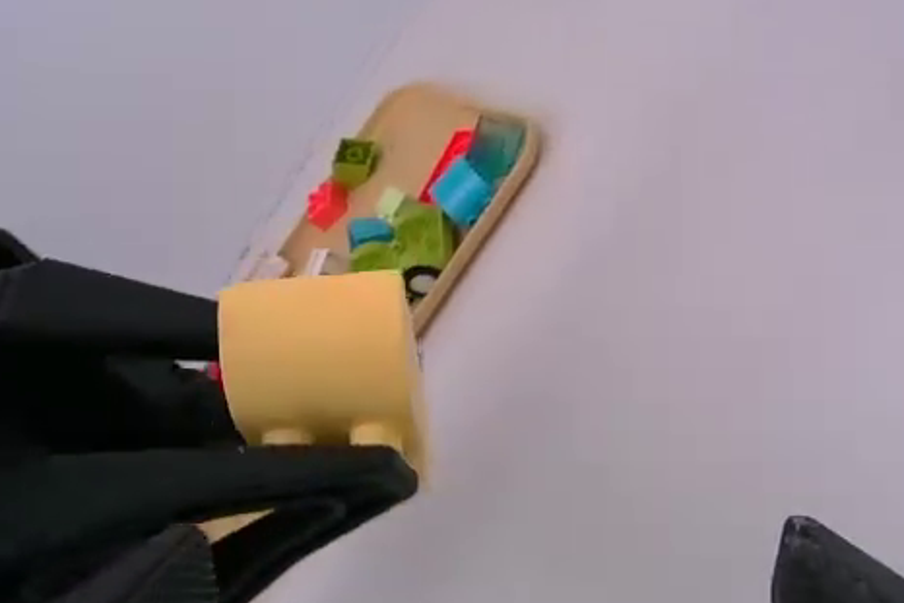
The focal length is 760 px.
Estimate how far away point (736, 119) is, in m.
0.383
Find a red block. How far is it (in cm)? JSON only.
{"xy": [330, 198], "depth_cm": 65.9}
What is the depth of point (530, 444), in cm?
37.7
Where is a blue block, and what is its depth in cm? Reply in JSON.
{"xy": [464, 192], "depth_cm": 48.8}
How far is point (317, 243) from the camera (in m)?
0.667
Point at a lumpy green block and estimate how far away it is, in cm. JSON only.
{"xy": [355, 159], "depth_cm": 65.6}
